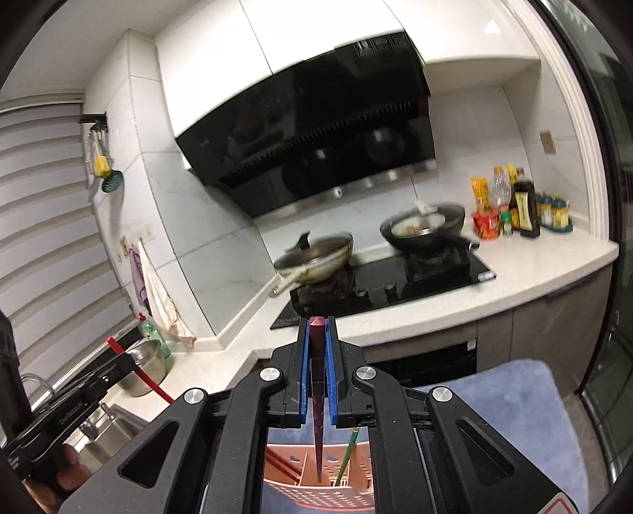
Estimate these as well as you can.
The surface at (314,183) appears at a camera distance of 0.992 m.
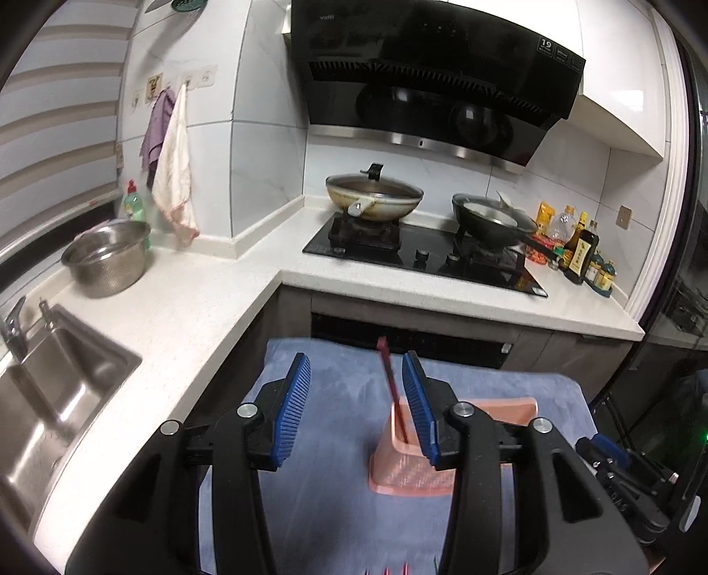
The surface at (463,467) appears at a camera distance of 0.053 m.
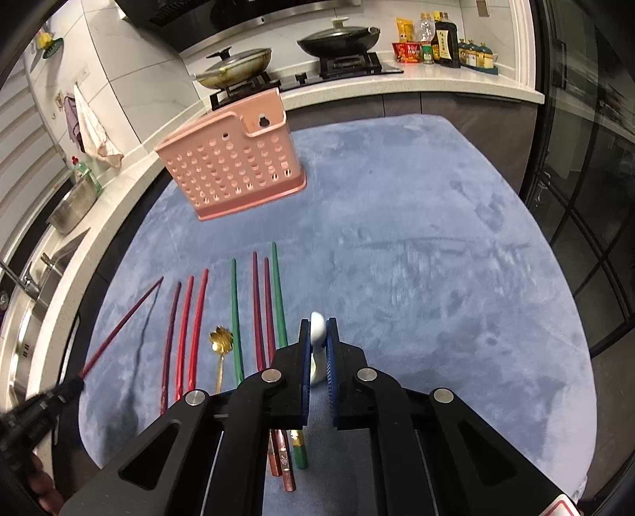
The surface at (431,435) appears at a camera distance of 0.050 m.
